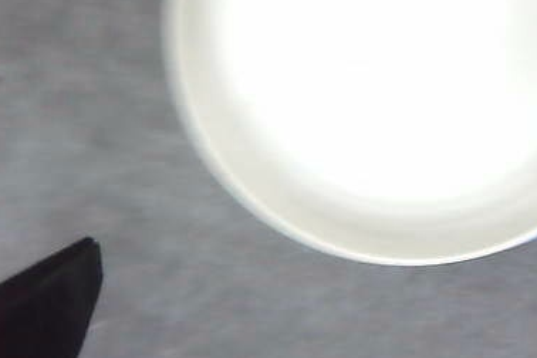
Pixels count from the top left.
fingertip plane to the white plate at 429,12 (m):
0.18
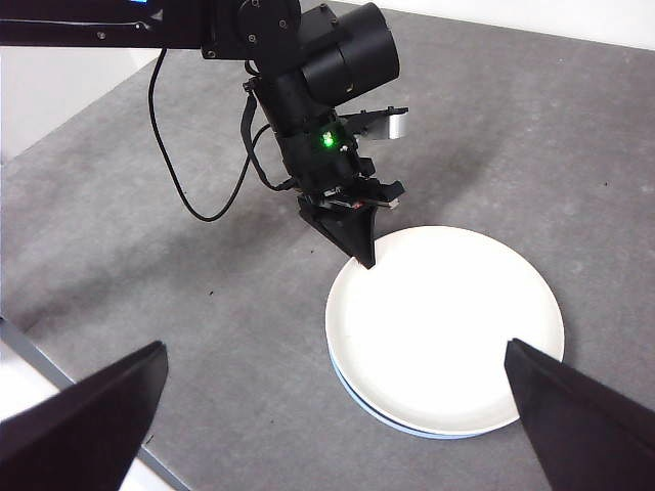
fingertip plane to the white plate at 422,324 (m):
0.28
